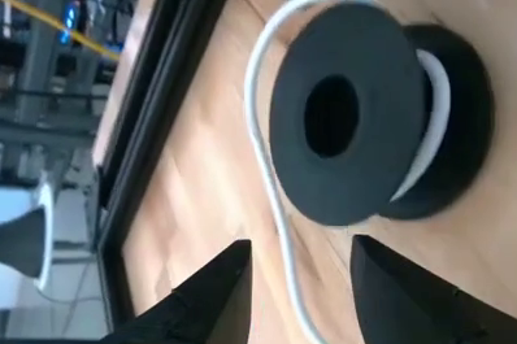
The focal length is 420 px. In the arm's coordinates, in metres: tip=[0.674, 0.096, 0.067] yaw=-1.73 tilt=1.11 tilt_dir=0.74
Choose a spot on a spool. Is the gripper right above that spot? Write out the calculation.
Spool: at (350, 109)
Where the gripper would land: (437, 261)
Offset right in the image ≈ -0.002 m
Offset up in the image ≈ 0.046 m
Image right, in the arm's axes = (cos(yaw), sin(yaw)) = (cos(-1.73), sin(-1.73)) = (-0.159, -0.987)
Image up, in the arm's axes = (-sin(yaw), cos(yaw)) = (0.987, -0.159)
Move = offset right * image right + offset up * image up = -0.002 * (-0.159, -0.987) + 0.046 * (0.987, -0.159) = (0.046, -0.005) m
New position = tip + move = (0.674, 0.096) + (0.046, -0.005) = (0.720, 0.091) m
Distance to move = sqrt(0.046^2 + (-0.005)^2) = 0.046 m
Lined up (within 0.02 m)? 0.046 >= 0.02, so no
